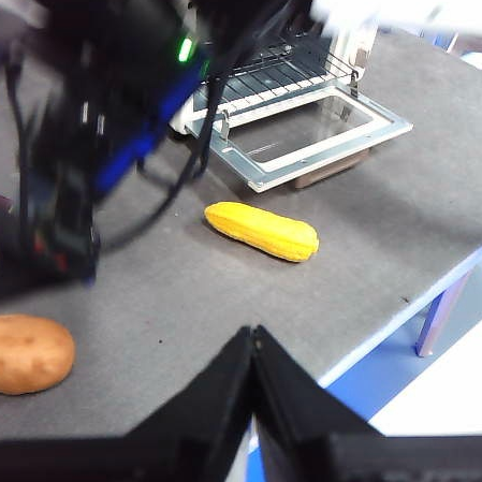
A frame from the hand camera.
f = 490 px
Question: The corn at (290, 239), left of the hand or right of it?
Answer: Right

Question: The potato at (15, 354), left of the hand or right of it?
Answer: Left

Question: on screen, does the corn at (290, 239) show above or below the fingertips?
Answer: Above

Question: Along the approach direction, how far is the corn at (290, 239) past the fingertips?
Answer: 38.6 cm

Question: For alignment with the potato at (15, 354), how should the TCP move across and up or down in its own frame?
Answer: Left by 18.5 cm; down by 14.5 cm

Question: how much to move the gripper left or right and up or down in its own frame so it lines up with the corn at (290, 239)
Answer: Right by 4.1 cm; down by 10.8 cm

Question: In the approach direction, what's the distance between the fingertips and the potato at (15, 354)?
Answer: 22.3 cm

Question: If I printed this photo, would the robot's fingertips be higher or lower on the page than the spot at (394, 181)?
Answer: Lower

